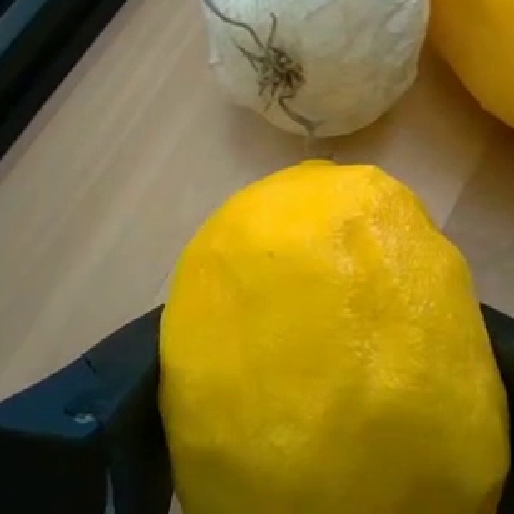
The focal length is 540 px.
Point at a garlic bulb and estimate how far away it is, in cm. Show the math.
Pixel: (315, 15)
Endpoints: (207, 27), (426, 27)
Apparent size = 426 − 207 = 219 px
True size ≈ 4.1 cm
Depth = focal length × true size / apparent size = 540 × 4.1 / 219 = 10.1 cm
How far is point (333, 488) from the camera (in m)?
0.06
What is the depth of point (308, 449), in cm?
6.4
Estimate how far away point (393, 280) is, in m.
0.07
